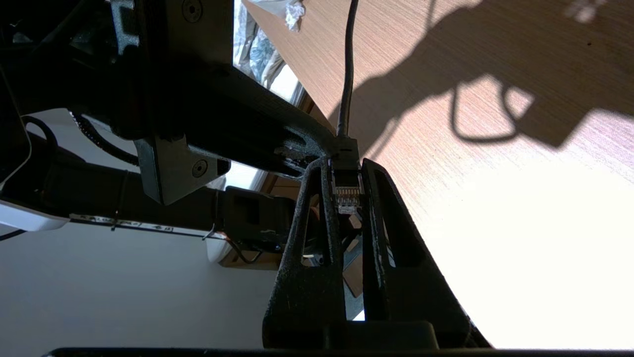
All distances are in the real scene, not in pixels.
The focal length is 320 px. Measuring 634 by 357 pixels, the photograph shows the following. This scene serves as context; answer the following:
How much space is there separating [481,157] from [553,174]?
0.064 metres

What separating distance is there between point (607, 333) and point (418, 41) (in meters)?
0.326

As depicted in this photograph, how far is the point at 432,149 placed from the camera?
0.365 meters

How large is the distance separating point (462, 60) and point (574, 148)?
5.45 inches

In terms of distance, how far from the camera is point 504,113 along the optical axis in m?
0.299

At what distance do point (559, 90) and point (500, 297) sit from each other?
18.6 cm

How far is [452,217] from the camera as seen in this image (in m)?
0.337

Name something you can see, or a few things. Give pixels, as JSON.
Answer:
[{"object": "black cable", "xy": [346, 75]}]

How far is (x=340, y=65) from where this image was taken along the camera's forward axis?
0.503m

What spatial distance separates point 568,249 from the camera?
259mm

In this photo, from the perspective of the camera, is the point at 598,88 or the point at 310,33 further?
the point at 310,33

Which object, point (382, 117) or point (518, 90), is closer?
point (518, 90)

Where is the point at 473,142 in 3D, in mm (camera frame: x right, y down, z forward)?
(157, -41, 326)

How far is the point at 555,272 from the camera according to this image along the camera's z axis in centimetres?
26.5

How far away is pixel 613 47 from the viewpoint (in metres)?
0.236

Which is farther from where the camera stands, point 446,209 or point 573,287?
point 446,209

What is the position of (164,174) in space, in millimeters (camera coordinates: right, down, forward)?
(-75, -4, 158)

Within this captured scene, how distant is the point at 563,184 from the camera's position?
26.2 cm
